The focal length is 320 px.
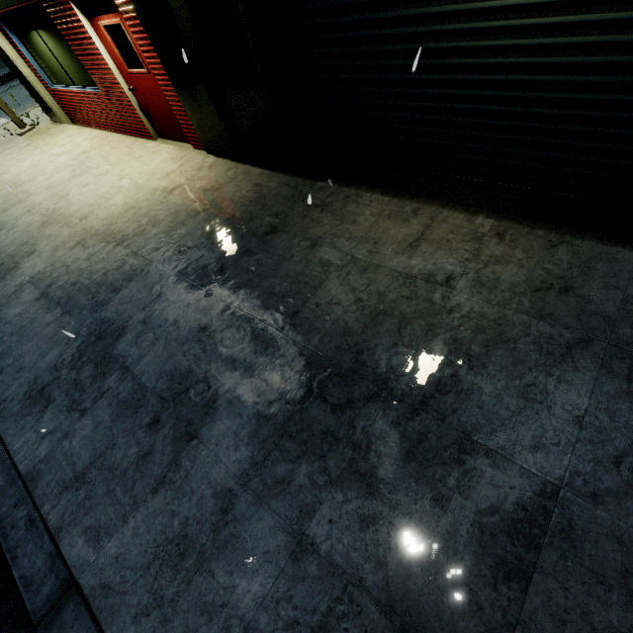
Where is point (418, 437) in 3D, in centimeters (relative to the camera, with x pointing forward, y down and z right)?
(244, 93, 79)

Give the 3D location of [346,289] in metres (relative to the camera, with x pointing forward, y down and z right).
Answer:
(3.44, -0.30, 0.33)

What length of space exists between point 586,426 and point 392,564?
5.41 ft

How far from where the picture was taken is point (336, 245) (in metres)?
3.88

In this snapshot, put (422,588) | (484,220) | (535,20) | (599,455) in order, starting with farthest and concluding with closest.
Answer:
(484,220) > (535,20) > (599,455) > (422,588)

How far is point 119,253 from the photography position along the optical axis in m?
4.85

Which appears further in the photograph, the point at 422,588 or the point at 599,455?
the point at 599,455

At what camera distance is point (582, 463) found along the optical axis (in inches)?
83.6

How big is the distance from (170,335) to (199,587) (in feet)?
7.71

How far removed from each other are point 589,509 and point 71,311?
5685 mm

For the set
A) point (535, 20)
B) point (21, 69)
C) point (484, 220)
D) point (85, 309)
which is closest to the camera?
point (535, 20)

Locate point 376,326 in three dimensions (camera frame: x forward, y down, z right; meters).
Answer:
(3.09, 0.10, 0.58)

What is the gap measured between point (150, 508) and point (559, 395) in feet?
10.9

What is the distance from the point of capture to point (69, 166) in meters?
7.46

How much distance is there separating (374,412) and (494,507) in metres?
0.99

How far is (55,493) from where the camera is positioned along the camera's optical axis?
283 cm

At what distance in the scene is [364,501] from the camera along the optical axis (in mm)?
2271

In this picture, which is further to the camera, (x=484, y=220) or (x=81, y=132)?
(x=81, y=132)

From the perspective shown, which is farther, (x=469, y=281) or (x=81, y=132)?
(x=81, y=132)

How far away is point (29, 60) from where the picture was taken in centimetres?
830

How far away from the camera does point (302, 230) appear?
4.19 metres

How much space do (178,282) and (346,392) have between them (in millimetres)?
2717

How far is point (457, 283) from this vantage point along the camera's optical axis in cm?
317
